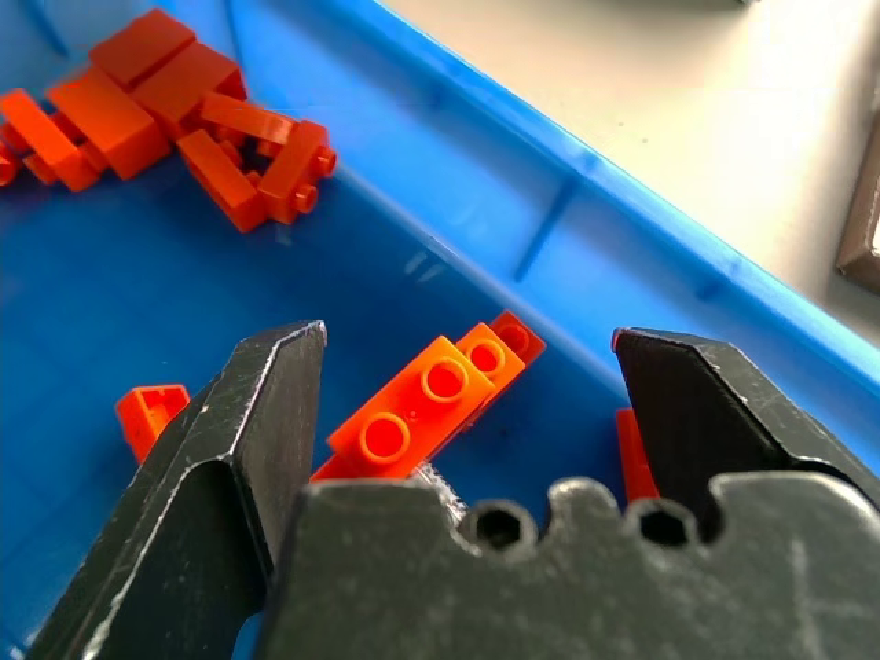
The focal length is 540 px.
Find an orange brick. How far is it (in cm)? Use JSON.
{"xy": [172, 92], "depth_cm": 17.1}
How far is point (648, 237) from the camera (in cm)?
12.0
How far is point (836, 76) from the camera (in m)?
0.237
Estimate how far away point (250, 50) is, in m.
0.171
